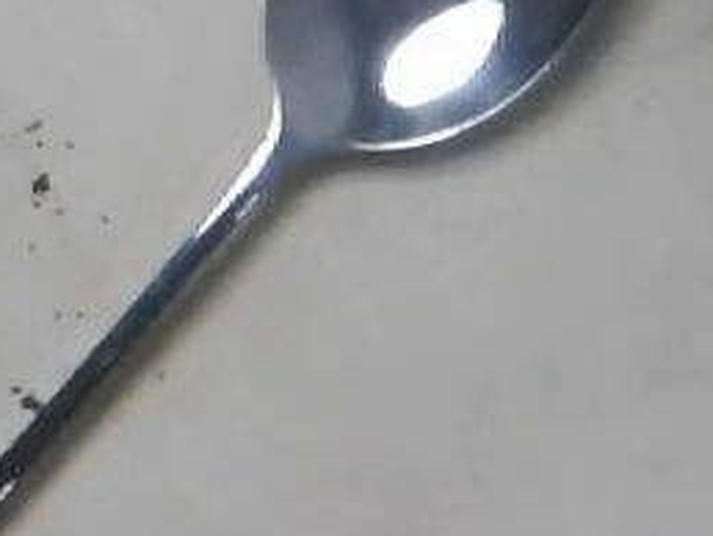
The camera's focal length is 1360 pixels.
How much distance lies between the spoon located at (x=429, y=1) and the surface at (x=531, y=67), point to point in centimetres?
1.6cm

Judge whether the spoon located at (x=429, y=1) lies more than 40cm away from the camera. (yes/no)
no

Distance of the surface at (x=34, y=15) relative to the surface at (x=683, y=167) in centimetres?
8.9cm

